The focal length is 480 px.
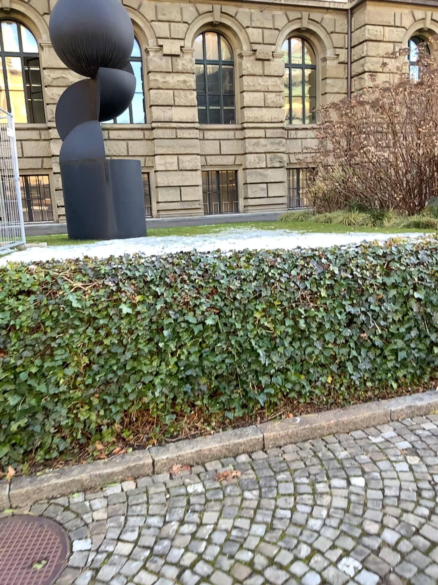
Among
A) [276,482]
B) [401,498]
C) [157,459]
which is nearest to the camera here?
[401,498]

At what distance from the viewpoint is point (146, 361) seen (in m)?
3.11

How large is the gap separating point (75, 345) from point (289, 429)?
1.53 meters

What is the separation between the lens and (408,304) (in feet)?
12.4

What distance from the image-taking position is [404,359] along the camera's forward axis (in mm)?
3742

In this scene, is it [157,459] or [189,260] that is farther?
[189,260]

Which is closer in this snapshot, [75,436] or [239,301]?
[75,436]

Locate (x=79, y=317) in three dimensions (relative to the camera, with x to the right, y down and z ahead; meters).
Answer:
(-0.85, 0.19, 2.97)

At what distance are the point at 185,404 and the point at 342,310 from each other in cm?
136

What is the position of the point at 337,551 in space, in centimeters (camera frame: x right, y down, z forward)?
(55, 123, 224)

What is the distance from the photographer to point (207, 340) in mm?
3250

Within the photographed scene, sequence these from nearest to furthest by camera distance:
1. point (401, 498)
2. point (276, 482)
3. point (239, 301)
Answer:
1. point (401, 498)
2. point (276, 482)
3. point (239, 301)

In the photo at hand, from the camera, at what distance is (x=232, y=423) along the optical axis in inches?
131

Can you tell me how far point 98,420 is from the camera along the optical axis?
3057 mm

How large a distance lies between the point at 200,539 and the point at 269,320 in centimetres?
151

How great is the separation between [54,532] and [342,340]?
2263mm

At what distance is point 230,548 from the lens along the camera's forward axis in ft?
7.51

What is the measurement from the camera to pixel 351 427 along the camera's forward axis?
11.0ft

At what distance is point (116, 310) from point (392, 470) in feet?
6.28

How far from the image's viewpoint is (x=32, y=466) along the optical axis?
2.93 meters

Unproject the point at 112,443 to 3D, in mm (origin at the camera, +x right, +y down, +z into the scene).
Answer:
(-681, 1007, 3102)

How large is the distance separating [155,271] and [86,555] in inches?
66.4

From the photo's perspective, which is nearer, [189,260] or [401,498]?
[401,498]
